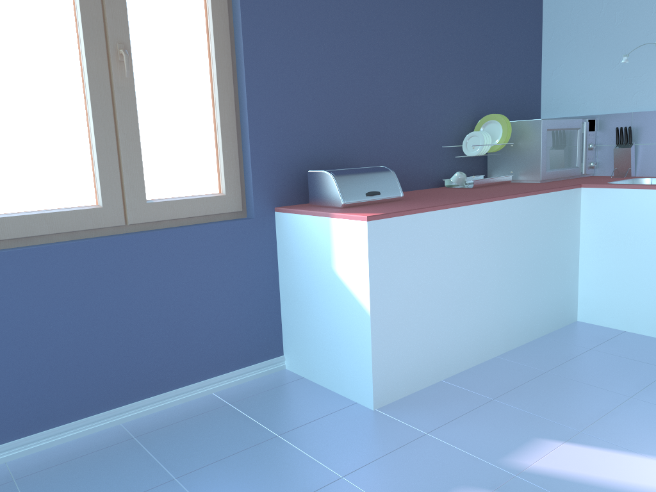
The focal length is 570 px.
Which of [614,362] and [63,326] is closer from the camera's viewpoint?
[63,326]

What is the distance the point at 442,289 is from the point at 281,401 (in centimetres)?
80

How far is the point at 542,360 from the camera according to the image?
259cm

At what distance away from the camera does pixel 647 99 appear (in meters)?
3.24

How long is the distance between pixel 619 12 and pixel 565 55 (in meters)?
0.38

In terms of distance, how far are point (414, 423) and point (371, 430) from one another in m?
0.16

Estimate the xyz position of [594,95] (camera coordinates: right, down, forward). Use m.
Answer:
(1.63, -0.92, 3.47)

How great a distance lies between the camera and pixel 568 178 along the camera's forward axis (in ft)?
11.0

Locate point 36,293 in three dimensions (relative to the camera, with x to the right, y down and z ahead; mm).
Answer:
(-996, 163, 1939)

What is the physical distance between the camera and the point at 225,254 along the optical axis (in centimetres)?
238

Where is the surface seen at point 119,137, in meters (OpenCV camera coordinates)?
(-0.77, -0.40, 2.10)

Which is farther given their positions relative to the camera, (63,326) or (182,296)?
(182,296)

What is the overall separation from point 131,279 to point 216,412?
611 mm

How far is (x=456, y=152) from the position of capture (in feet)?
10.7

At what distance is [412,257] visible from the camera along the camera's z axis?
87.7 inches

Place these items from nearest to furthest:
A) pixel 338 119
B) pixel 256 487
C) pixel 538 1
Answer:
pixel 256 487
pixel 338 119
pixel 538 1

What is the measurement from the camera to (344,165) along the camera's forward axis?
2740 mm

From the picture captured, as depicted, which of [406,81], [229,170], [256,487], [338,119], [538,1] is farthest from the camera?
[538,1]

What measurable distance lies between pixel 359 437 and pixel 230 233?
3.20ft

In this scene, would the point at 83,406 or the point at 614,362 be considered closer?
the point at 83,406

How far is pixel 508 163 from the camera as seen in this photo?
3286 mm

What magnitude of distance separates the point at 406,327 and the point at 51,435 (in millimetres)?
1356

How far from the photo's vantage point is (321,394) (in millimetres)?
2339
